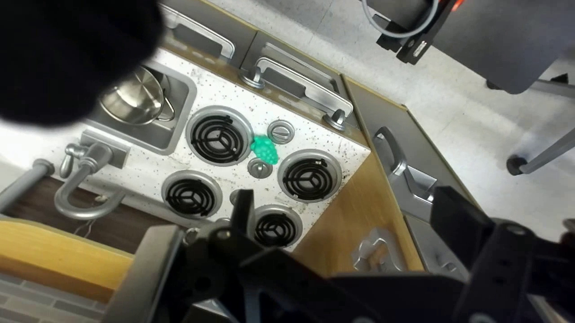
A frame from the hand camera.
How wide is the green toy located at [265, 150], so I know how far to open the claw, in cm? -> 4.2
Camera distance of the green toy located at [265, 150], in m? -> 0.625
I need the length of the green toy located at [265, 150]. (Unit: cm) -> 6.9
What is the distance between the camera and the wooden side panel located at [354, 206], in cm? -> 64.0
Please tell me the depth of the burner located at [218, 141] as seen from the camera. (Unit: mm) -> 654
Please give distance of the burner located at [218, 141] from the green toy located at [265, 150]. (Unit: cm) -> 10.0
